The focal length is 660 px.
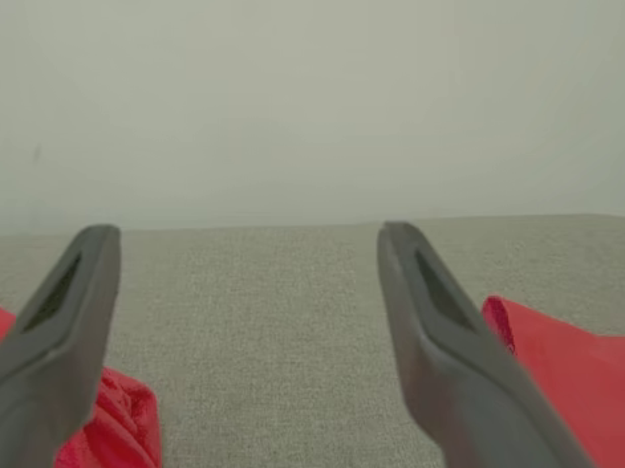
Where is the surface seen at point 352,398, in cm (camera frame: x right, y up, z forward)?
(1.8, -7.5, 30.7)

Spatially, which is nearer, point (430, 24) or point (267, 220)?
point (430, 24)

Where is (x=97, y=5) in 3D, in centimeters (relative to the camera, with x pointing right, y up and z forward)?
(-18.2, 19.3, 52.4)

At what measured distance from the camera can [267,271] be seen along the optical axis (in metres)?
0.404

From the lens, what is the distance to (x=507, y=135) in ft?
2.012

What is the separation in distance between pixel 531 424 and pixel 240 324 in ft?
0.944

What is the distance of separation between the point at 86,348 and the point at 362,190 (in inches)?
21.66

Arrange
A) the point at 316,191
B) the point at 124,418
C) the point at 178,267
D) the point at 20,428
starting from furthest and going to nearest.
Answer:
the point at 316,191, the point at 178,267, the point at 124,418, the point at 20,428

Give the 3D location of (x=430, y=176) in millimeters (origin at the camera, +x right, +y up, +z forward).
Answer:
(112, 55, 628)

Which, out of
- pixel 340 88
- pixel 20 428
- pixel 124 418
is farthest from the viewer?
pixel 340 88

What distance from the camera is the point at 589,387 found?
277 millimetres

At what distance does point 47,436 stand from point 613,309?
0.366 metres

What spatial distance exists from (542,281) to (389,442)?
167 mm

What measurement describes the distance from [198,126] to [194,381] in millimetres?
321

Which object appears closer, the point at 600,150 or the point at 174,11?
the point at 174,11

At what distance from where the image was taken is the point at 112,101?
566mm

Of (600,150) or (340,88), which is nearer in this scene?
(340,88)

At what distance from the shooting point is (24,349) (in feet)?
0.264

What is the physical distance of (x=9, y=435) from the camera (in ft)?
0.231

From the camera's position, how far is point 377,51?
562 mm

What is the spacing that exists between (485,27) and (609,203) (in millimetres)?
228

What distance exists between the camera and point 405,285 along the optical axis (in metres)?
0.095

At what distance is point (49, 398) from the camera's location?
0.260 feet
